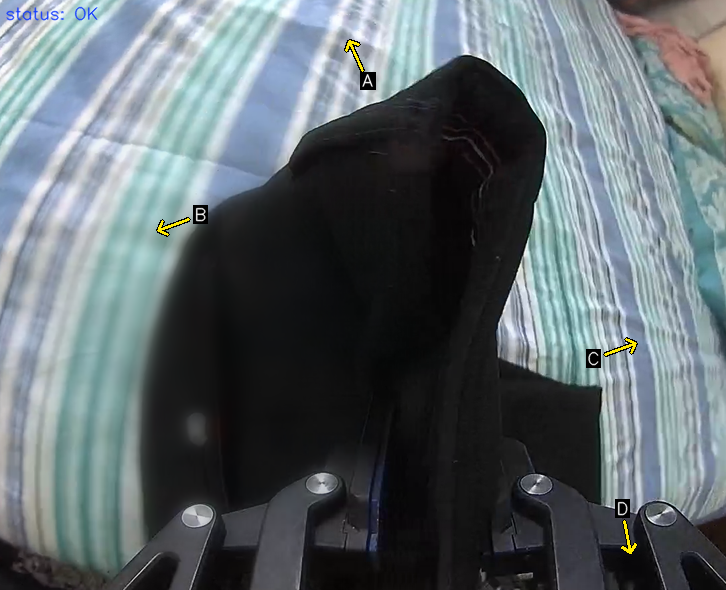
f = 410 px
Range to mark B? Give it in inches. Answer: 11.0 inches
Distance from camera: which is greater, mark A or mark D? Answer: mark A
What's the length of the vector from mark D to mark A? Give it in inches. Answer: 21.3 inches
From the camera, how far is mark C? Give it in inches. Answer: 18.4 inches
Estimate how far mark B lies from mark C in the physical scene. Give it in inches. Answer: 22.1 inches
